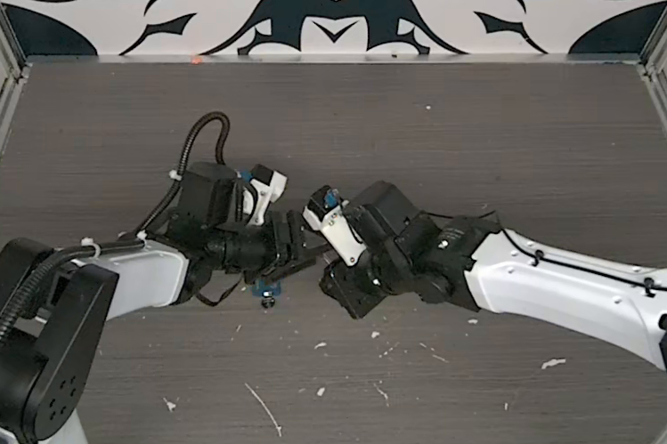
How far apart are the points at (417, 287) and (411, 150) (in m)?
0.473
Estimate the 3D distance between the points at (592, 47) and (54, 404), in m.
1.137
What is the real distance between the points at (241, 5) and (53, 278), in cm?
74.3
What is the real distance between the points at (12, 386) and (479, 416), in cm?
59.6
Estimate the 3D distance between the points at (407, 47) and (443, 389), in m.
0.640
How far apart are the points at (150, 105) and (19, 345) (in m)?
0.769
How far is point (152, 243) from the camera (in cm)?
68.8
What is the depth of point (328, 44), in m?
1.263
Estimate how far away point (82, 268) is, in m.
0.515
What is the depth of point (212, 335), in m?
0.913
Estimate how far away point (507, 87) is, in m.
1.248
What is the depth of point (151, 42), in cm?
124.9
